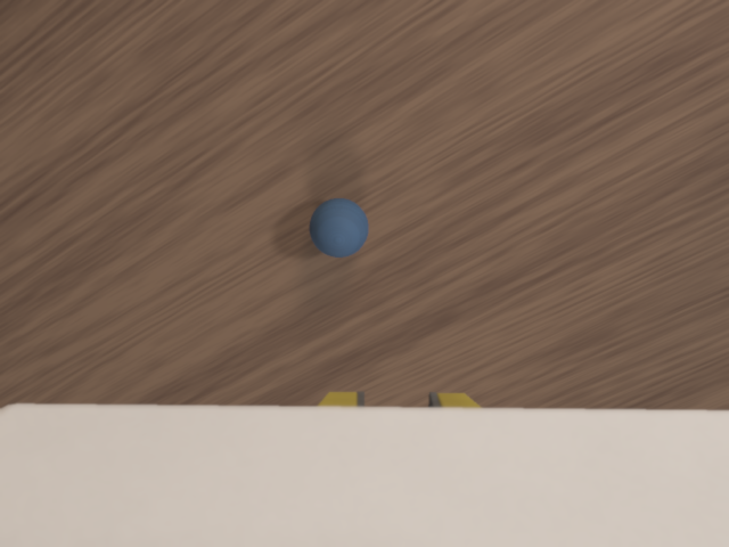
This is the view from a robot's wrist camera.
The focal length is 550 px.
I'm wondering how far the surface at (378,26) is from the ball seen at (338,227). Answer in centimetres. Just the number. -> 12.2
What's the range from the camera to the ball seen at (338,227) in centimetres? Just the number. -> 34.9
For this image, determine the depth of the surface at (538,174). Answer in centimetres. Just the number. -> 37.3
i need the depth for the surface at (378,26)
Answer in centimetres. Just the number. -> 32.8
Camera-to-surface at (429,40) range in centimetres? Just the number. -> 33.2
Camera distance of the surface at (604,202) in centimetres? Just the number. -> 38.3
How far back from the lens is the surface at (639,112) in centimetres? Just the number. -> 35.3
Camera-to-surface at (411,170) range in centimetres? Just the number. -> 37.1
